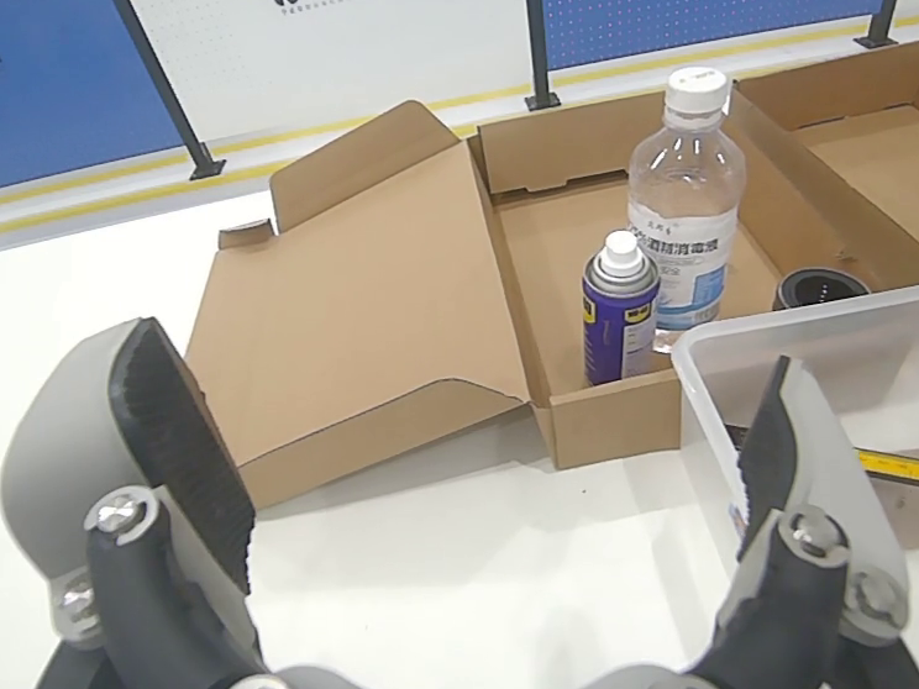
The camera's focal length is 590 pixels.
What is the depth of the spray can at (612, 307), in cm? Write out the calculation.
Real span ≈ 4.0 cm
Edge pixels: (583, 308), (653, 306)
Span in the image = √((653 − 583)² + (308 − 306)²) = 70 px
Distance = focal length × real span / span in the image = 590 × 4.0 / 70 = 33.7 cm
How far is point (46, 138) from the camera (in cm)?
239.7
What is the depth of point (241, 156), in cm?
250.5
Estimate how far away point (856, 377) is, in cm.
33.0
